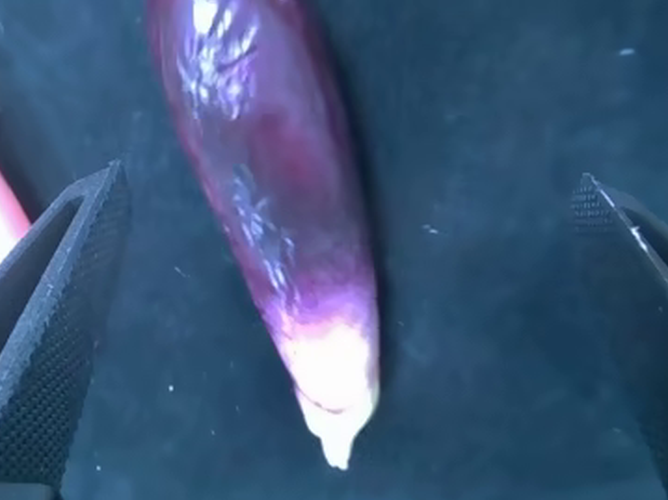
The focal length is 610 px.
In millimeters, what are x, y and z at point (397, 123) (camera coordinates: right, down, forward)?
(19, -38, 179)

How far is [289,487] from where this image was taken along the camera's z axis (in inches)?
9.08

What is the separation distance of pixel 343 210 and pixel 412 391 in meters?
0.086

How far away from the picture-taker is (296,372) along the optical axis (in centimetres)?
17.9

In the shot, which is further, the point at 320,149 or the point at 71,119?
the point at 71,119

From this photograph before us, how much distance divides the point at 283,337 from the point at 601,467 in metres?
0.134

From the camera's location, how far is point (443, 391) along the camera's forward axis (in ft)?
0.704

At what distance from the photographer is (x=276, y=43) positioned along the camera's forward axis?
138 millimetres

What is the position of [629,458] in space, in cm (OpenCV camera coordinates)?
(10.6, 7.4, 22.5)

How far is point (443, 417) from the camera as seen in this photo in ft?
0.717

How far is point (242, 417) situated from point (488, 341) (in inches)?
3.56

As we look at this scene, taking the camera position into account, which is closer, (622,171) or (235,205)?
(235,205)

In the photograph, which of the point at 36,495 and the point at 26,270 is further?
the point at 26,270

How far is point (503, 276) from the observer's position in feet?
0.650

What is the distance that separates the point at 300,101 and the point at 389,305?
8.4cm

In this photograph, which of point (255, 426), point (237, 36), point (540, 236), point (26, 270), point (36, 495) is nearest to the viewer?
point (36, 495)

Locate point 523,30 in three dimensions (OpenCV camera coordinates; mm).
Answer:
(53, -62, 169)

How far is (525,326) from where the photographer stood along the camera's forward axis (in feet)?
0.672

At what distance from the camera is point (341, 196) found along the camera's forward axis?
15.6 cm

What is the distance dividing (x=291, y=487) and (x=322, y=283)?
106 mm

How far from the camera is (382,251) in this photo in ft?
0.640

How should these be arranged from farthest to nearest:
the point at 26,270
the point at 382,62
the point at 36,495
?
1. the point at 382,62
2. the point at 26,270
3. the point at 36,495

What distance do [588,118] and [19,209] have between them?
0.568 ft
